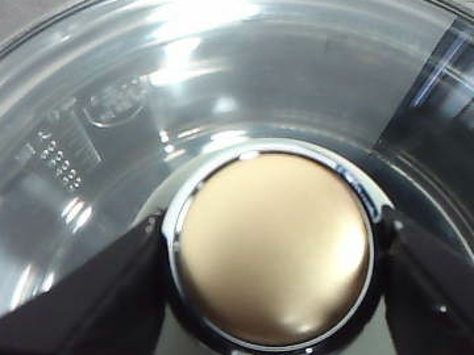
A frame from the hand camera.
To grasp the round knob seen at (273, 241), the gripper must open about 3cm.
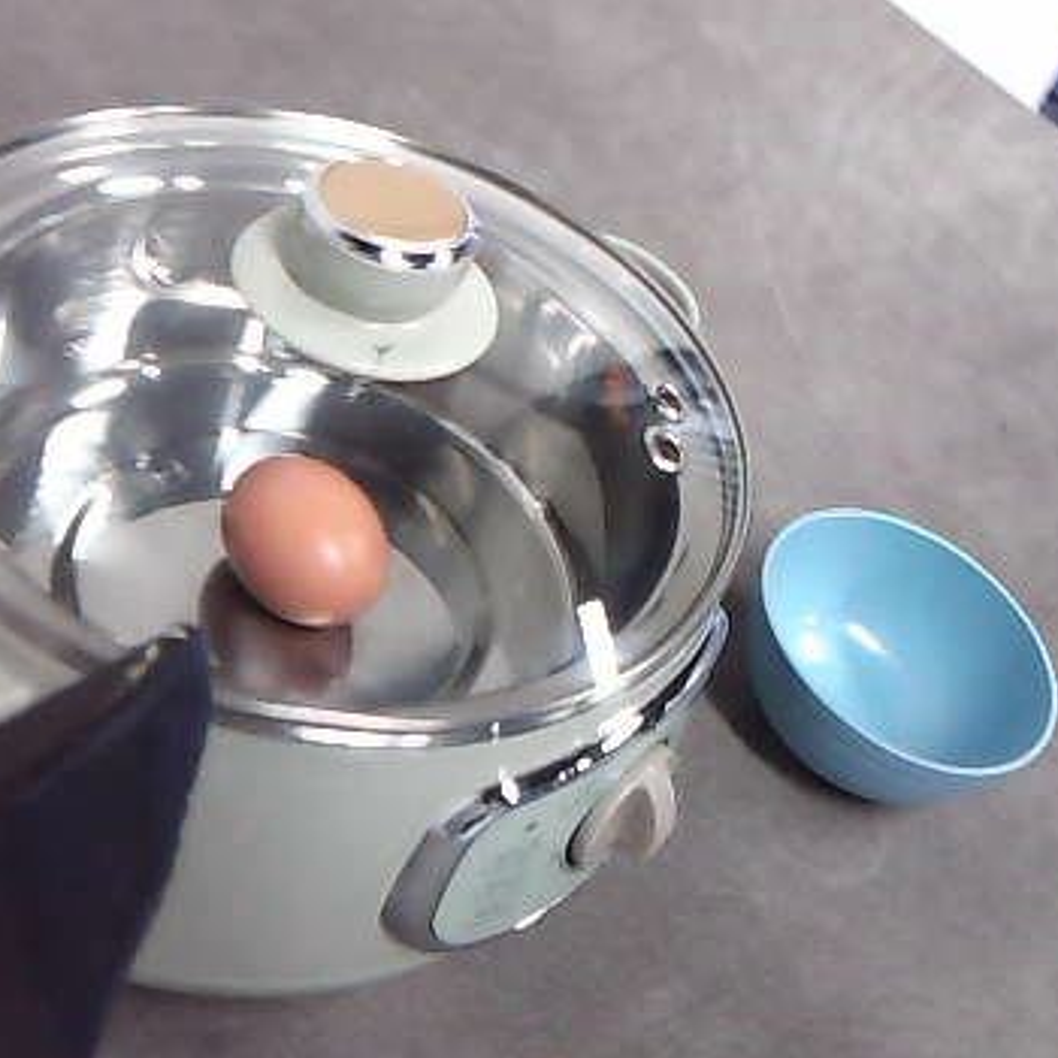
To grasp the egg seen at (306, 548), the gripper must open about 6cm.
